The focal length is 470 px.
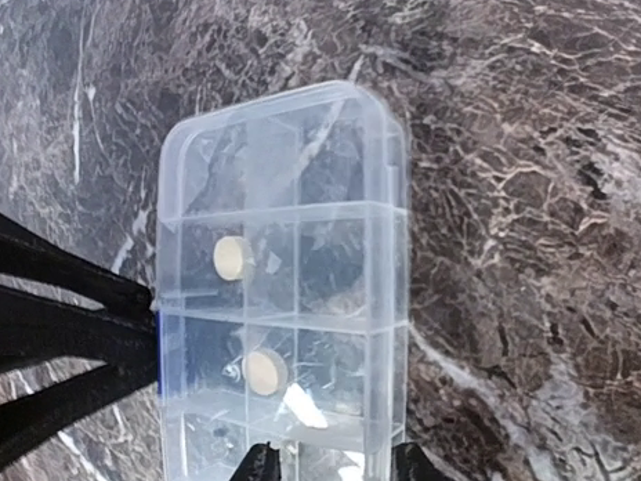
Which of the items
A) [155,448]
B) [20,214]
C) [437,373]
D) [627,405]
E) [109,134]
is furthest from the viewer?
[20,214]

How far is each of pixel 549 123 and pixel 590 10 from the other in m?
0.029

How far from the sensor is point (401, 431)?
10.3cm

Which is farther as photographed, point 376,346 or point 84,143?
point 84,143

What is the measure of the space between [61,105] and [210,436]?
185mm

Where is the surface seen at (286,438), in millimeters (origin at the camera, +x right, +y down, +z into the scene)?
(-8, 48, 107)

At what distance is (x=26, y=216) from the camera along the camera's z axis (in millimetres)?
227

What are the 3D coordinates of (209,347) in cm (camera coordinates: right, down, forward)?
(-2.9, 2.8, 11.7)

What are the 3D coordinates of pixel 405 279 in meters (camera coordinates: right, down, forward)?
(0.019, 0.009, 0.106)

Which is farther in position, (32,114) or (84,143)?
(32,114)

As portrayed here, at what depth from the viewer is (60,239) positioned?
201mm

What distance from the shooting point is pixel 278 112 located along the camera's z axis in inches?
4.33

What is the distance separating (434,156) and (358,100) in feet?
0.070

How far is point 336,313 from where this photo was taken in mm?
104

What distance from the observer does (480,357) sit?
9.6 centimetres

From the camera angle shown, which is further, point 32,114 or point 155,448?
point 32,114

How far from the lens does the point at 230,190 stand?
0.383 ft

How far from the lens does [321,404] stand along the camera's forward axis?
0.342 feet

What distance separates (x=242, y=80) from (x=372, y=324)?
87mm

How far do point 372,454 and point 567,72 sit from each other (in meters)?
0.090

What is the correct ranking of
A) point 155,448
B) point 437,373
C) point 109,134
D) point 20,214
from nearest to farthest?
point 437,373, point 155,448, point 109,134, point 20,214

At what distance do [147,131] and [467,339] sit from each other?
132 mm

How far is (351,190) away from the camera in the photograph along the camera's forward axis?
10.4 centimetres
